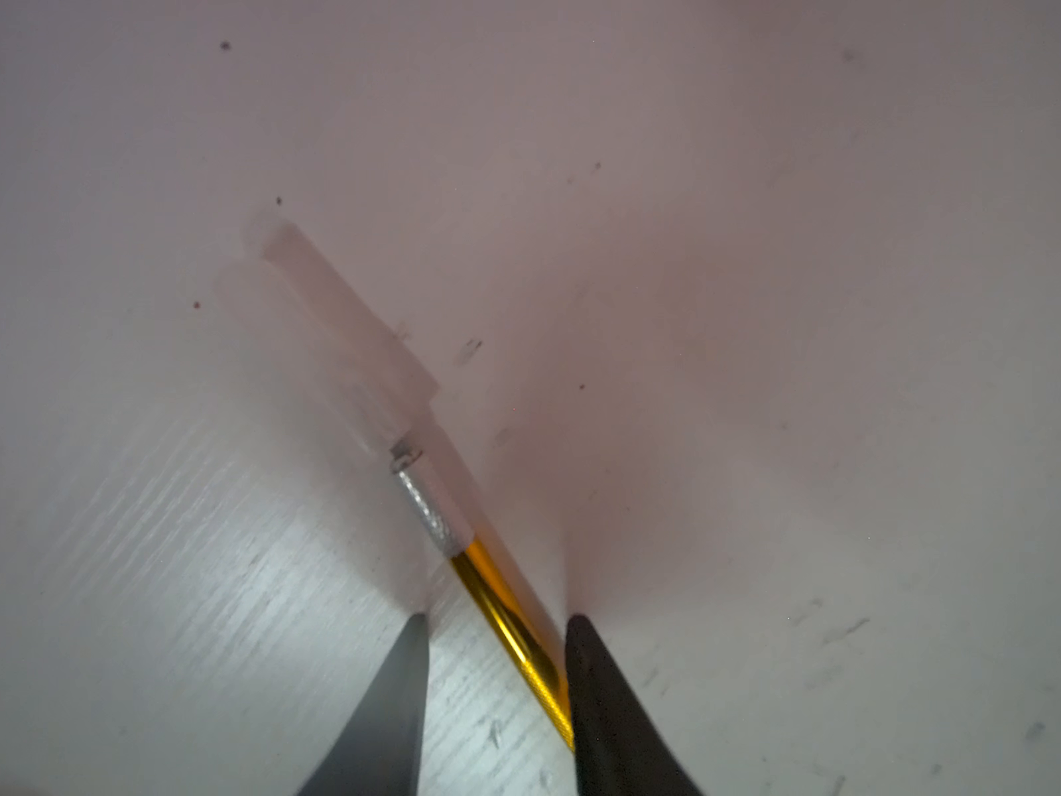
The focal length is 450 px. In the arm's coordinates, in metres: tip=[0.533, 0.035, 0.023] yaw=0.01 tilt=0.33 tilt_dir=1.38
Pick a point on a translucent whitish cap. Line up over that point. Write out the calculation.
Translucent whitish cap: pixel (347, 324)
Spot straight below the gripper: (495, 632)
Gap right in the image ≈ -0.029 m
Gap up in the image ≈ 0.064 m
Image right, in the arm's axes = (cos(yaw), sin(yaw)) = (cos(0.01), sin(0.01)) = (1.000, 0.010)
Image up, in the arm's axes = (-sin(yaw), cos(yaw)) = (-0.010, 1.000)
Move = gap right × image right + gap up × image up = -0.029 × (1.000, 0.010) + 0.064 × (-0.010, 1.000) = (-0.030, 0.064) m
Goal = tip + move = (0.533, 0.035) + (-0.030, 0.064) = (0.503, 0.099) m
Length of the move = √((-0.030)² + 0.064²) = 0.071 m
Lined up to begin with (within 0.02 m)? 0.071 ≥ 0.02, so no
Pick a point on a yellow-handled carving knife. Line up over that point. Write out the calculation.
Yellow-handled carving knife: pixel (481, 571)
Spot straight below the gripper: (495, 632)
Gap right in the image ≈ -0.003 m
Gap up in the image ≈ 0.014 m
Image right, in the arm's axes = (cos(yaw), sin(yaw)) = (cos(0.01), sin(0.01)) = (1.000, 0.010)
Image up, in the arm's axes = (-sin(yaw), cos(yaw)) = (-0.010, 1.000)
Move = gap right × image right + gap up × image up = -0.003 × (1.000, 0.010) + 0.014 × (-0.010, 1.000) = (-0.003, 0.014) m
Goal = tip + move = (0.533, 0.035) + (-0.003, 0.014) = (0.530, 0.049) m
Length of the move = √((-0.003)² + 0.014²) = 0.014 m
Lined up to begin with (within 0.02 m)? 0.014 < 0.02, so yes
